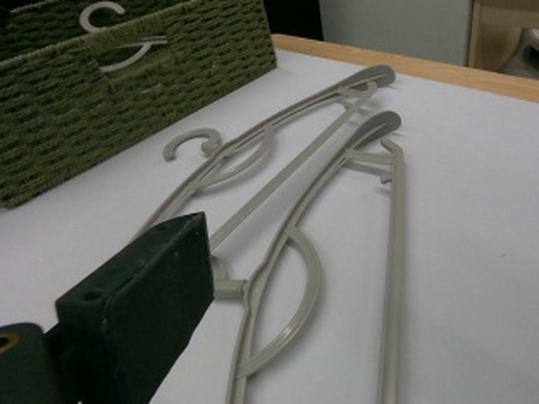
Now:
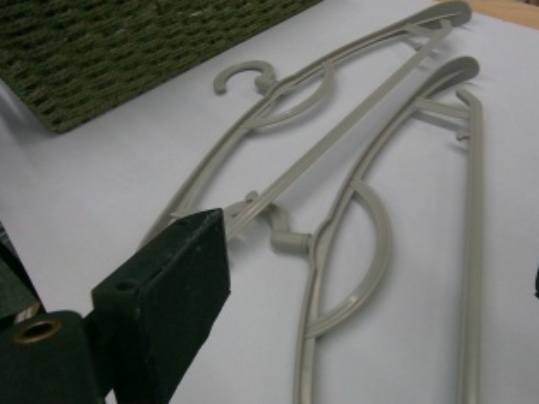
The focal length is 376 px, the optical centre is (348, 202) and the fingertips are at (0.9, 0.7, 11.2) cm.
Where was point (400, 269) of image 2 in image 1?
[329, 305]
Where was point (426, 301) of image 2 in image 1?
[353, 332]
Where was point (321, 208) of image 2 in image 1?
[257, 256]
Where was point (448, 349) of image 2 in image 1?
[374, 375]
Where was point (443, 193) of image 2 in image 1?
[370, 232]
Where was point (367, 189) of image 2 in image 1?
[300, 235]
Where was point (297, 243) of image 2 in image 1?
[233, 289]
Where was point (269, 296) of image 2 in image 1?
[205, 343]
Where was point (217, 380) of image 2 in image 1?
out of view
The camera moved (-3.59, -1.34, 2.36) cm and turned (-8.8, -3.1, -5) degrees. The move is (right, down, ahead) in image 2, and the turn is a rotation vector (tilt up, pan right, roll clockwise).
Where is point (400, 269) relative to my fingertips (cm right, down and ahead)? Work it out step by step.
In image 1: (329, 305)
Lens distortion: small
Without the rotation = (329, 305) rotated by (8.8, 3.1, 5) degrees = (343, 244)
Shift in x = 343 - 400 = -57 px
Pixels from centre = 343 - 348 = -5 px
Depth = (focal length * move right - pixels from centre * move ahead) / shift = (376 * (-3.59) - (-5) * 2.36) / (-57) = (-1349.84 - (-11.8)) / (-57) = -1338.04 / (-57) = 23.5 cm
Right of the camera = (x - centre x) * depth / focal length = (400 - 348) * 23.5 / 376 = 3.2 cm
Down from the camera = (y - centre y) * depth / focal length = (269 - 202) * 23.5 / 376 = 4.2 cm
Offset = (right, down, depth) - fingertips = (3.2, 4.2, 23.5) - (0.9, 0.7, 11.2) = (2.3, 3.5, 12.3) cm
Between the fingers? no
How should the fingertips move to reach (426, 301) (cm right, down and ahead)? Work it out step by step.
In image 1: (353, 332)
Lens distortion: small
Without the rotation = (353, 332) rotated by (8.8, 3.1, 5) degrees = (364, 271)
Shift in x = 364 - 426 = -62 px
Pixels from centre = 364 - 348 = 16 px
Depth = (focal length * move right - pixels from centre * move ahead) / shift = (376 * (-3.59) - 16 * 2.36) / (-62) = (-1349.84 - 37.76) / (-62) = -1387.6 / (-62) = 22.4 cm
Right of the camera = (x - centre x) * depth / focal length = (426 - 348) * 22.4 / 376 = 4.6 cm
Down from the camera = (y - centre y) * depth / focal length = (301 - 202) * 22.4 / 376 = 5.9 cm
Offset = (right, down, depth) - fingertips = (4.6, 5.9, 22.4) - (0.9, 0.7, 11.2) = (3.7, 5.2, 11.2) cm
Between the fingers? no
